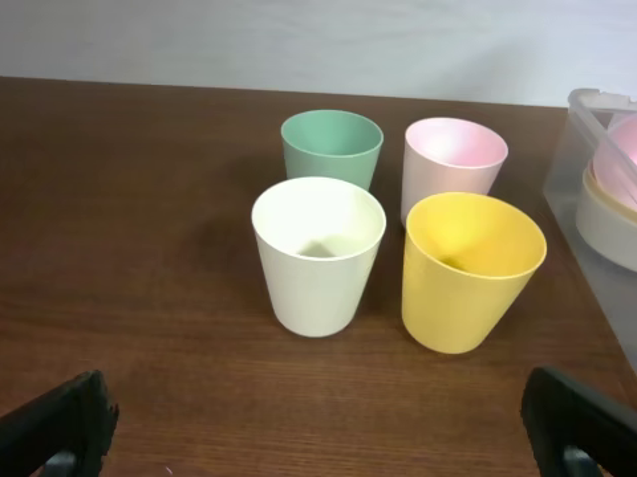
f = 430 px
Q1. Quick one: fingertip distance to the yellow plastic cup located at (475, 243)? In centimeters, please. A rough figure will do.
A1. 22 cm.

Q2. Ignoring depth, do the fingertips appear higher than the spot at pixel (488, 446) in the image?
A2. Yes.

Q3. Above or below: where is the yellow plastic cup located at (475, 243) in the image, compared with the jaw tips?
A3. Above.

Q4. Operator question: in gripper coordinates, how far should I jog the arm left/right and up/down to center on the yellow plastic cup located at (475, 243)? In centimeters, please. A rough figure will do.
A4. 10 cm to the right, then 6 cm down.

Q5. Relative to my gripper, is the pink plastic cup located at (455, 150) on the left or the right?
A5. Right.

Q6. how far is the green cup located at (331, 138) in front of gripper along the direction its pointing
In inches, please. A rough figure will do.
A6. 12 in.

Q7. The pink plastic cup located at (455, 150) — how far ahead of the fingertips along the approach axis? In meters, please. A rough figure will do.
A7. 0.29 m.

